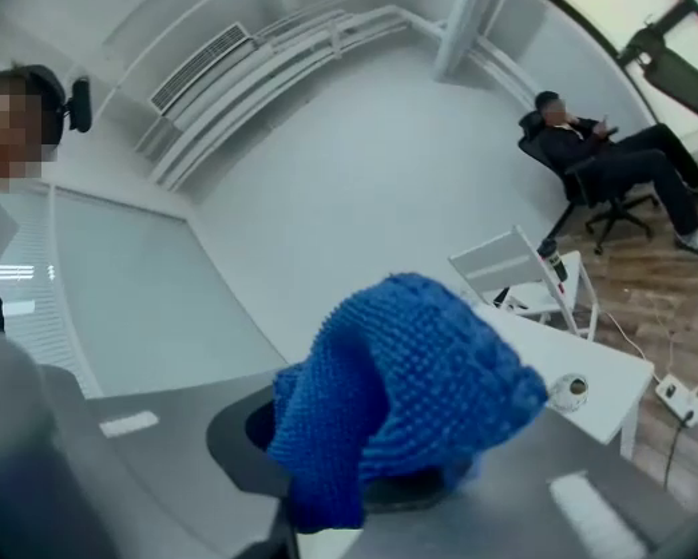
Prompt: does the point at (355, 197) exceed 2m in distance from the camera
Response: no

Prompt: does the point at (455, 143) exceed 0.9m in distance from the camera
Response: yes

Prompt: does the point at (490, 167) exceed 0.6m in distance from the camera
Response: yes

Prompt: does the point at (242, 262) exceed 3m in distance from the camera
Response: no

